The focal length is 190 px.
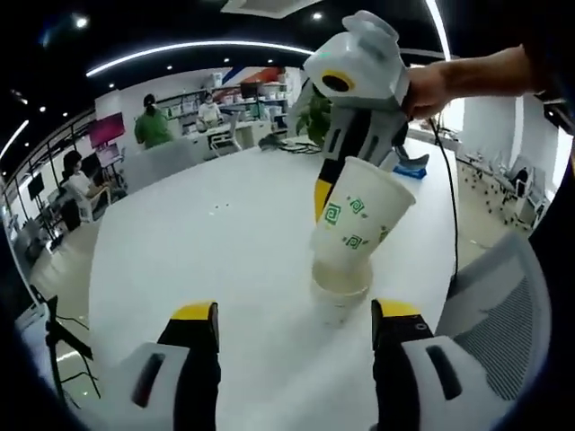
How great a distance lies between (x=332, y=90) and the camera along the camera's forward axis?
0.136m

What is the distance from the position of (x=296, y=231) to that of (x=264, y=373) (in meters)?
0.310

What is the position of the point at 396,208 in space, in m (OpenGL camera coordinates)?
(0.079, 0.005, -0.128)

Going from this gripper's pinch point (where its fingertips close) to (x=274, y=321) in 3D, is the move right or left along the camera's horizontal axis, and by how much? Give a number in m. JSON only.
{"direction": "left", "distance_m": 0.024}

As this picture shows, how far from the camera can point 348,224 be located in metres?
0.141

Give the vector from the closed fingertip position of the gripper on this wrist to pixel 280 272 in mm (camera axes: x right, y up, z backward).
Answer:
(-18, -53, -212)

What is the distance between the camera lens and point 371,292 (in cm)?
28.4

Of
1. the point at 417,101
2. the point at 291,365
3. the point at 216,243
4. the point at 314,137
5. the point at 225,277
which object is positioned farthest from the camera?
the point at 314,137

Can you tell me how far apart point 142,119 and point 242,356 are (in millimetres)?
2484

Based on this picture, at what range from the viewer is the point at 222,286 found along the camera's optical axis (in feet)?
1.019

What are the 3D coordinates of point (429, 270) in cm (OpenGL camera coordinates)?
(27.5, -11.0, -29.9)

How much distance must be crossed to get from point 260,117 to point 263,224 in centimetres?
403.1

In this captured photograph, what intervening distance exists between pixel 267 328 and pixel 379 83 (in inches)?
12.40

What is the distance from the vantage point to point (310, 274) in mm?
330

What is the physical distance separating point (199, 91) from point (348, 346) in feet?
17.877

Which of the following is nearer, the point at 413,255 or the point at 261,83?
the point at 413,255

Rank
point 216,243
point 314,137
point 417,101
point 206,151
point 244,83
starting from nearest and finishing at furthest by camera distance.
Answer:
1. point 417,101
2. point 216,243
3. point 314,137
4. point 206,151
5. point 244,83

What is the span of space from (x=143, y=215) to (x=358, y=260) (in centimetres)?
71.9

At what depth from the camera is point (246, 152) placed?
1105 millimetres

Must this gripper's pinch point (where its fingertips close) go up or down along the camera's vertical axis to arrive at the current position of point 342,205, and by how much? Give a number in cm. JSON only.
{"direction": "up", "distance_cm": 5.9}

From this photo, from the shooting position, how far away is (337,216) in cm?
14.7

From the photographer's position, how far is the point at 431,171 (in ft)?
2.463

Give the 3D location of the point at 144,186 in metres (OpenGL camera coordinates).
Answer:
(-0.801, 0.160, -0.792)

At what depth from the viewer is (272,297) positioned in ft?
0.955

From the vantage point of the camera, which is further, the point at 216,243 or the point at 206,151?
the point at 206,151

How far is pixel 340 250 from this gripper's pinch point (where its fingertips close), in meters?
0.052
